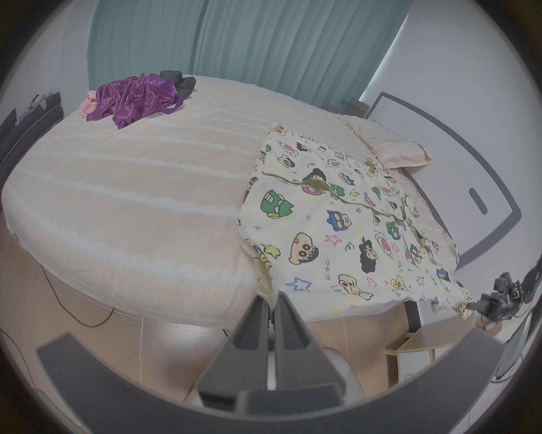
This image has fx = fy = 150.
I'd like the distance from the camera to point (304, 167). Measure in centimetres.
29.4
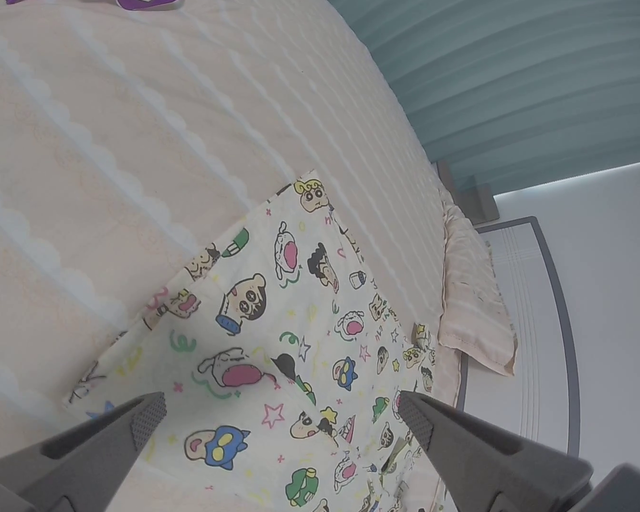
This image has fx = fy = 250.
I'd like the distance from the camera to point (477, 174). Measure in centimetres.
151.0
